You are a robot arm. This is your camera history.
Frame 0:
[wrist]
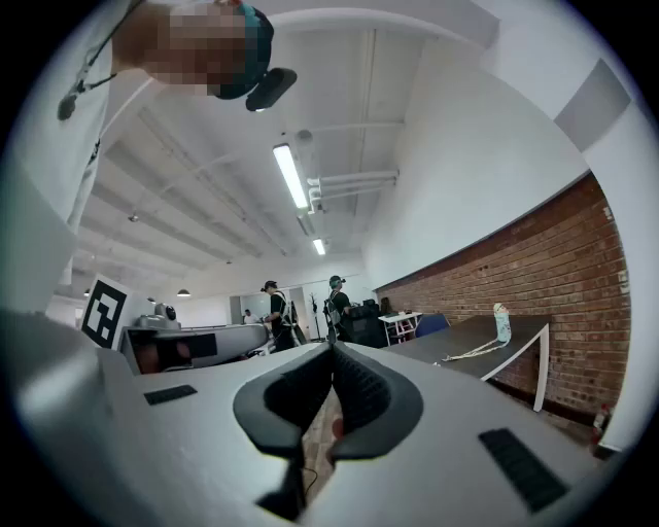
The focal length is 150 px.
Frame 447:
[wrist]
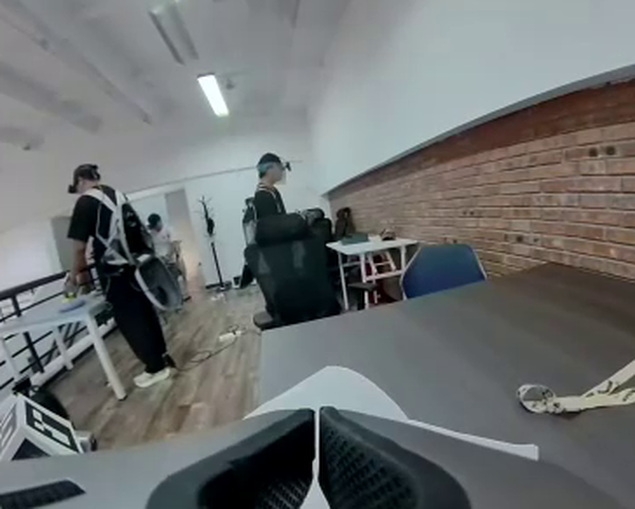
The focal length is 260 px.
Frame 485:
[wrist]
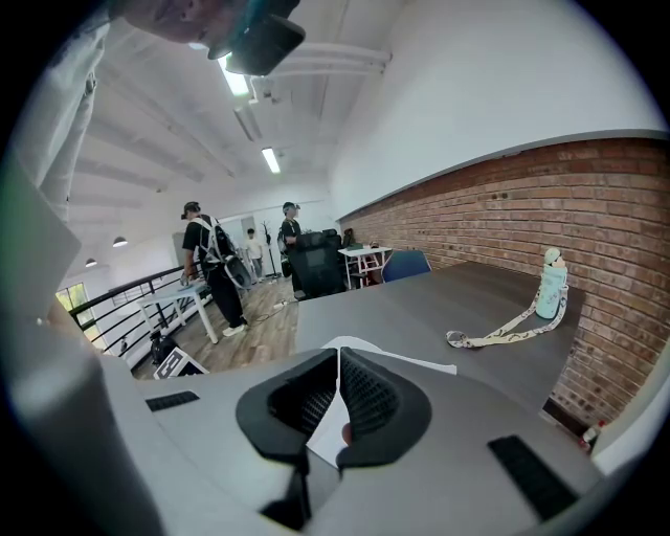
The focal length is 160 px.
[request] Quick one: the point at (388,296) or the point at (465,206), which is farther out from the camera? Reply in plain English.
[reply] The point at (465,206) is deeper.
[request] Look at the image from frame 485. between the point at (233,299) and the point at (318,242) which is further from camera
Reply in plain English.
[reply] I'd go with the point at (233,299).
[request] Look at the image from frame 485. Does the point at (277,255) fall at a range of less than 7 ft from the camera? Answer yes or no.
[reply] No
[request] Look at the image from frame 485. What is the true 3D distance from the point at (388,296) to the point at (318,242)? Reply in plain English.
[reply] Around 4.2 ft, point to point.
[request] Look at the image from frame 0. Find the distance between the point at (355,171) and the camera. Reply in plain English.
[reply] About 8.4 ft from the camera.
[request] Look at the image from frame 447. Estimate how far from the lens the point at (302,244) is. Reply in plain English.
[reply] The depth is 6.0 ft.
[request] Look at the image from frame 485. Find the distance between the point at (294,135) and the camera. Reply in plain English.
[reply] I'd say 8.9 ft.
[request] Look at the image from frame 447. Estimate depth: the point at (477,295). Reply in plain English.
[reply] About 2.7 ft from the camera.
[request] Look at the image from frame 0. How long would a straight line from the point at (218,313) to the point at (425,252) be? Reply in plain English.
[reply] About 25.2 ft, straight-line.
